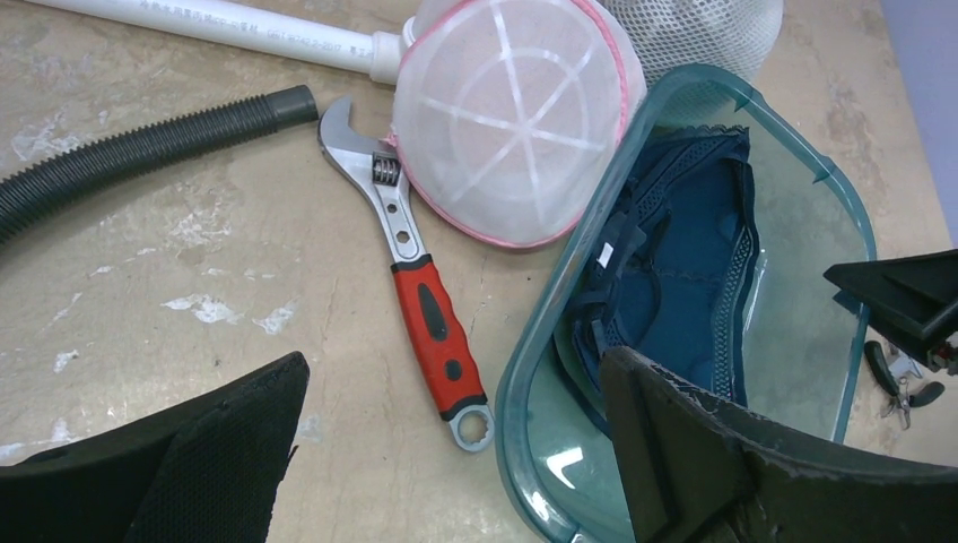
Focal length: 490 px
Q1. Current distance from fingertips to the hose? Round it.
A1. That's about 24 centimeters.

